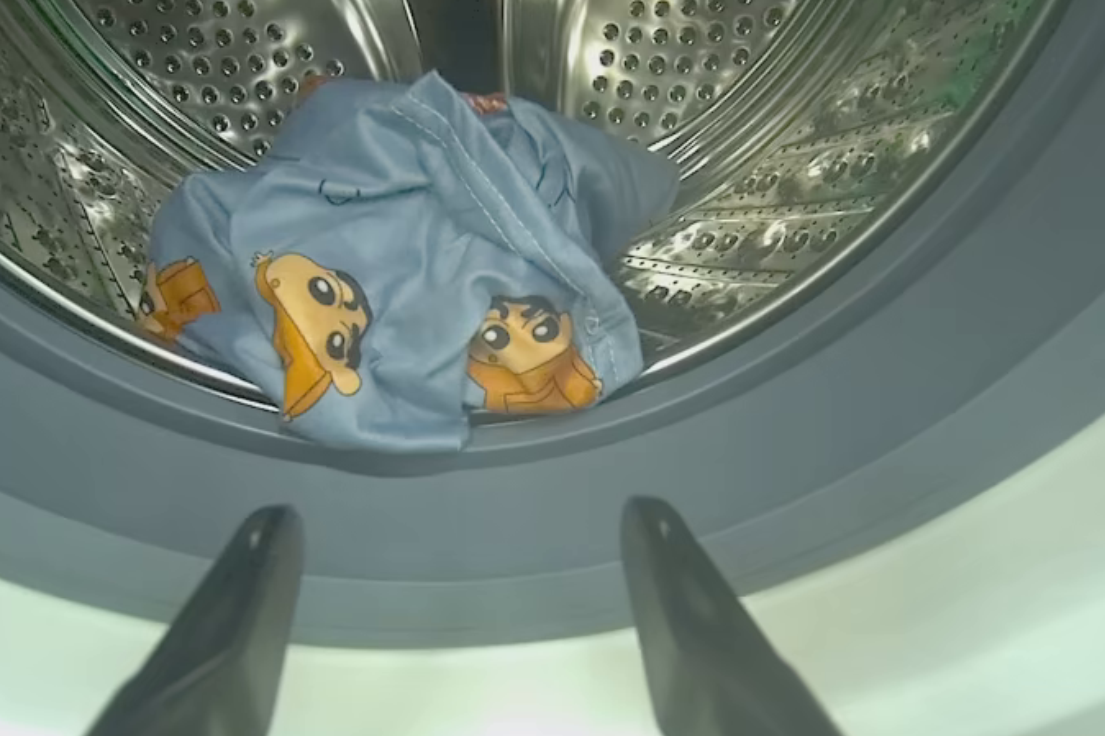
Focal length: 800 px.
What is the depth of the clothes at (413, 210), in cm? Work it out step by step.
True size ≈ 10.5 cm
Endpoints: (368, 450), (439, 76)
Size in pixels = √((439 - 368)² + (450 - 76)²) = 381 px
Distance = focal length × true size / size in pixels = 800 × 10.5 / 381 = 22.0 cm
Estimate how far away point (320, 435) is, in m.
0.215
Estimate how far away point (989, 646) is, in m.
0.198
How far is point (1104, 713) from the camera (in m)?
0.198
